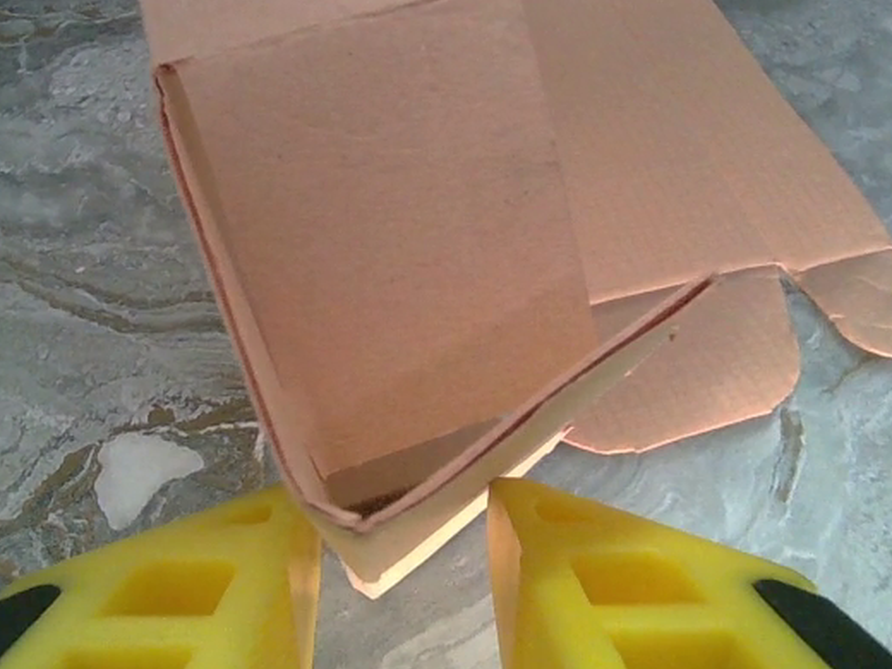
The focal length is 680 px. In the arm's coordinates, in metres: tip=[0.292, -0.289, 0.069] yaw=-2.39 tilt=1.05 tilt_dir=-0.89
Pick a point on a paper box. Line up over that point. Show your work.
Paper box: at (383, 247)
Spot straight below the gripper: (400, 518)
Offset right in the picture ≈ -0.006 m
Offset up in the picture ≈ 0.017 m
Picture right, in the arm's axes = (cos(yaw), sin(yaw)) = (cos(-2.39), sin(-2.39)) = (-0.731, -0.683)
Picture up, in the arm's axes = (-sin(yaw), cos(yaw)) = (0.683, -0.731)
Move = offset right · picture right + offset up · picture up = -0.006 · (-0.731, -0.683) + 0.017 · (0.683, -0.731) = (0.016, -0.008) m
Target = tip + move = (0.292, -0.289) + (0.016, -0.008) = (0.308, -0.297) m
Distance to move = √(0.016² + (-0.008)²) = 0.018 m
Lined up before moving (within 0.02 m)? 0.018 < 0.02, so yes
